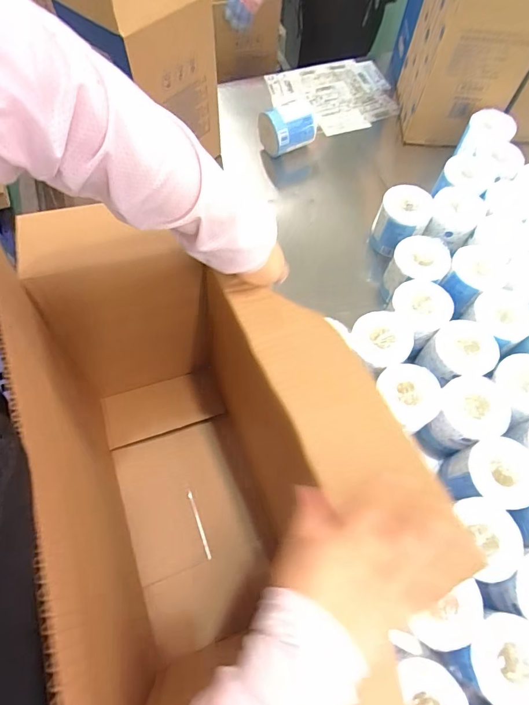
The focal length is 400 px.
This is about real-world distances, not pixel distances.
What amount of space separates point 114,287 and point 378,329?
1.364 ft

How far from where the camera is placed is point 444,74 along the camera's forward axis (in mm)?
910

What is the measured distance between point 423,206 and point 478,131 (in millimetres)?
308

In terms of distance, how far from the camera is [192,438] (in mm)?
673

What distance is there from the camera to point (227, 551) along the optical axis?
600 mm

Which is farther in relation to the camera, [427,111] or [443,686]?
[427,111]

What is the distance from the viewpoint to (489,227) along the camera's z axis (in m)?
0.784

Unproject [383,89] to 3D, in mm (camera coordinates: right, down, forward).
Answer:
(347, -768, 1158)

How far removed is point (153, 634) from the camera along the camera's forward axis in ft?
1.720

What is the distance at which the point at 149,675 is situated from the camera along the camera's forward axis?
0.488 metres

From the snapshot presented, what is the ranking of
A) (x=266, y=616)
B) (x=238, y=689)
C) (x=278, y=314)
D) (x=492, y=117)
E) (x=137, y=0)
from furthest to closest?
(x=492, y=117) → (x=137, y=0) → (x=278, y=314) → (x=266, y=616) → (x=238, y=689)

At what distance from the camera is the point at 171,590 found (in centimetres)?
56.3

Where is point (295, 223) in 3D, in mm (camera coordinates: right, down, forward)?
(73, -307, 942)

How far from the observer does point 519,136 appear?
1.033m

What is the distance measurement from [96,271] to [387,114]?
3.360ft

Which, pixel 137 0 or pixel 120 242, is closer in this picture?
pixel 120 242

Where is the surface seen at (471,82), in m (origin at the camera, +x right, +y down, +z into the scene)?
(0.471, -0.615, 0.904)

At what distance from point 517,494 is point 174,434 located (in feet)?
1.712

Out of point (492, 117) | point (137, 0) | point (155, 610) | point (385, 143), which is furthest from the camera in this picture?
point (385, 143)

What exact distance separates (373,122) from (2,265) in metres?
1.052

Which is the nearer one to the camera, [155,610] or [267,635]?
[267,635]

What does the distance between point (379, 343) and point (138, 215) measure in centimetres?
44.8

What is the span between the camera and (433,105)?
976 millimetres
